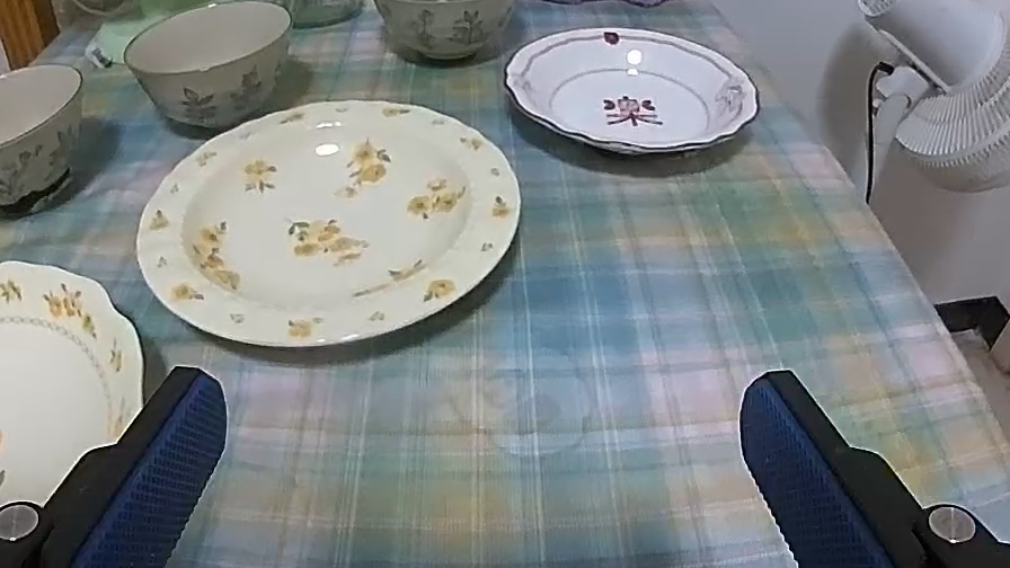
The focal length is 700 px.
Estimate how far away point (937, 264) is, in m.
1.056
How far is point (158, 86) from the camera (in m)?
0.419
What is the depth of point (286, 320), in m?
0.287
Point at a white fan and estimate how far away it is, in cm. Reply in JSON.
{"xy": [984, 88], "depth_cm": 57.7}
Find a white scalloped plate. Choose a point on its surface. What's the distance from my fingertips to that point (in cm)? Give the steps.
Where the fingertips would meet: pixel (487, 376), depth ≈ 12.9 cm
White scalloped plate: pixel (327, 220), depth ≈ 38.6 cm
Ahead = object depth - fingertip depth = 38.6 - 12.9 = 25.7 cm
Right of the fingertips ≈ -8.8 cm
Down from the fingertips ≈ -1.6 cm
Straight-line distance = √(ahead² + right² + down²) = √(25.7² + (-8.8)² + (-1.6)²) = 27.2 cm
